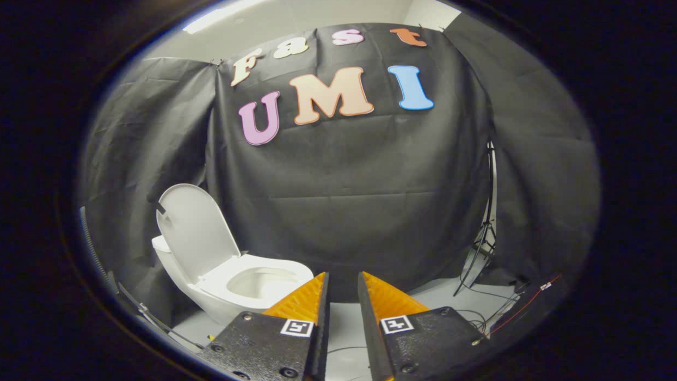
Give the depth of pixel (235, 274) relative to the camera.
roughly 56.8 cm
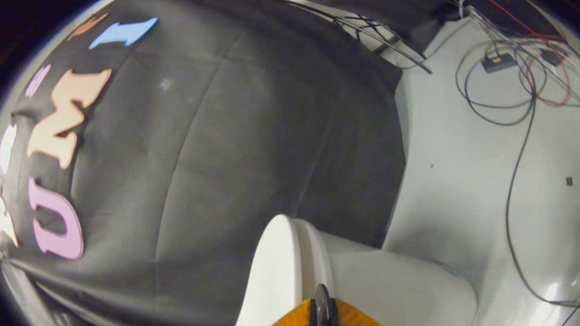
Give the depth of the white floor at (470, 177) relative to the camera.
roughly 34.8 cm
